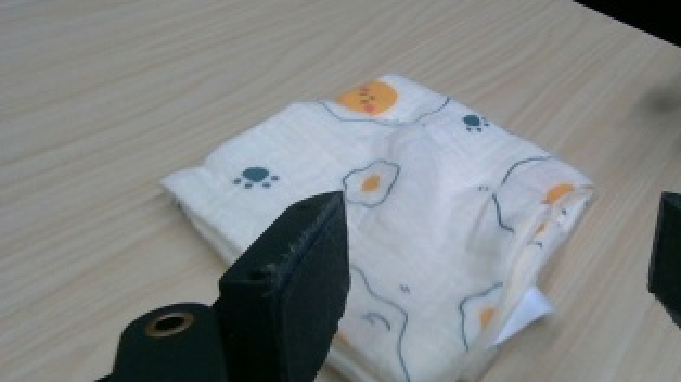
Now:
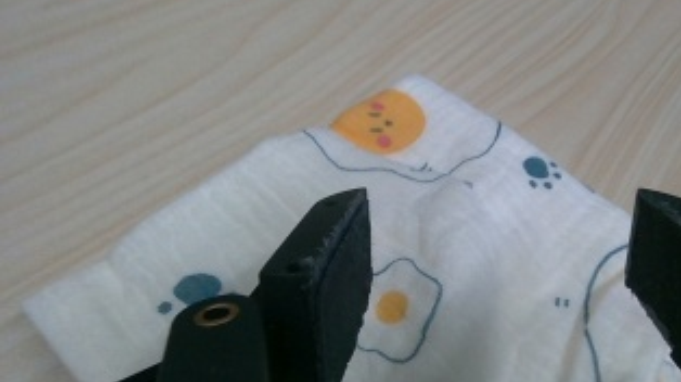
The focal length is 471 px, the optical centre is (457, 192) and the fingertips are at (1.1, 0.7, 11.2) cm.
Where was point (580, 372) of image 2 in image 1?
[488, 214]
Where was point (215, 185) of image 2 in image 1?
[263, 126]
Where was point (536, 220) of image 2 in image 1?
[469, 146]
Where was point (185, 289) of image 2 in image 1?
[249, 173]
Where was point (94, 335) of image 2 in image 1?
[199, 191]
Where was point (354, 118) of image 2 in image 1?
[350, 95]
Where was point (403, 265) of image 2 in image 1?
[378, 163]
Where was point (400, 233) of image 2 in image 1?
[376, 149]
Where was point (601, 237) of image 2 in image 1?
[514, 155]
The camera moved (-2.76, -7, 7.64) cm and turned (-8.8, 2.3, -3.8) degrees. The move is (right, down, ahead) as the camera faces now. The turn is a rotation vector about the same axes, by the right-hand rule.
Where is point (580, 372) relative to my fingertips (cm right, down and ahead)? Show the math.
Match in image 1: (488, 214)
Lens distortion: small
With the camera's turn undone = (488, 214) rotated by (8.8, -2.3, 3.8) degrees = (470, 143)
Parallax in y = 143 − 372 = -229 px
Pixels from centre = 143 − 192 = -49 px
Depth = (focal length × move down − pixels from centre × move ahead) ÷ parallax = (471 × (-7) − (-49) × 7.64) ÷ (-229) = (-3297 − (-374.36)) ÷ (-229) = -2922.64 ÷ (-229) = 12.8 cm
Right of the camera = (x − centre x) × depth ÷ focal length = (580 − 457) × 12.8 ÷ 471 = 3.3 cm
Down from the camera = (y − centre y) × depth ÷ focal length = (372 − 192) × 12.8 ÷ 471 = 4.9 cm
From the fingertips = (right, down, depth) − fingertips = (3.3, 4.9, 12.8) − (1.1, 0.7, 11.2) = (2.2, 4.2, 1.6) cm
If I closed now, would that point be between the fingertips? no
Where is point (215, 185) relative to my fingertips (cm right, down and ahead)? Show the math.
Match in image 1: (263, 126)
Lens distortion: small
With the camera's turn undone = (263, 126) rotated by (8.8, -2.3, 3.8) degrees = (240, 34)
Parallax in y = 34 − 185 = -151 px
Pixels from centre = 34 − 192 = -158 px
Depth = (focal length × move down − pixels from centre × move ahead) ÷ parallax = (471 × (-7) − (-158) × 7.64) ÷ (-151) = (-3297 − (-1207.12)) ÷ (-151) = -2089.88 ÷ (-151) = 13.8 cm
Right of the camera = (x − centre x) × depth ÷ focal length = (215 − 457) × 13.8 ÷ 471 = -7.1 cm
Down from the camera = (y − centre y) × depth ÷ focal length = (185 − 192) × 13.8 ÷ 471 = -0.2 cm
From the fingertips = (right, down, depth) − fingertips = (-7.1, -0.2, 13.8) − (1.1, 0.7, 11.2) = (-8.2, -0.9, 2.6) cm
If I closed now, would that point be between the fingertips? no
